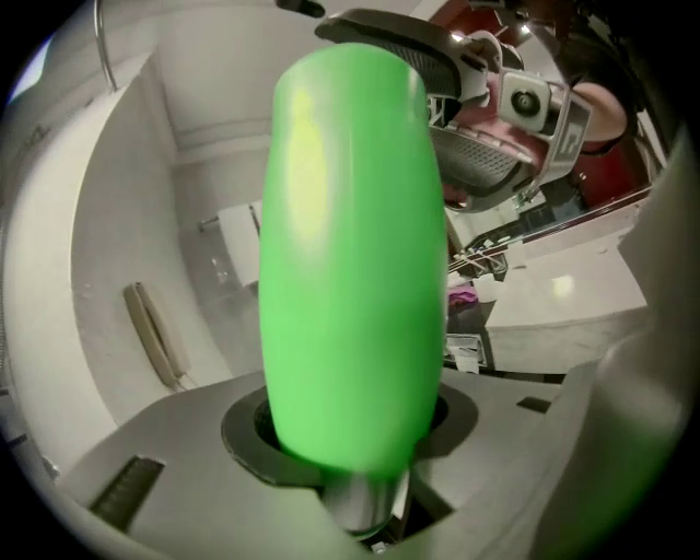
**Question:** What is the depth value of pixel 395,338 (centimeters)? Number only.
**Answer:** 4.2

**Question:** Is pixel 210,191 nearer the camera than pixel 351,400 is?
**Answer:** no

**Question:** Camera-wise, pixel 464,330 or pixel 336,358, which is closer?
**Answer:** pixel 336,358

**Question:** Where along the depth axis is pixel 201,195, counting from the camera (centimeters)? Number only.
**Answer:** 62.8

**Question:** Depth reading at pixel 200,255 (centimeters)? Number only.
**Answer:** 59.2

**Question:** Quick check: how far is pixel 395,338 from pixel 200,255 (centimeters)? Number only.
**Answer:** 87.0

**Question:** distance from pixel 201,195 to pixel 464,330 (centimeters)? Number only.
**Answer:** 134.1

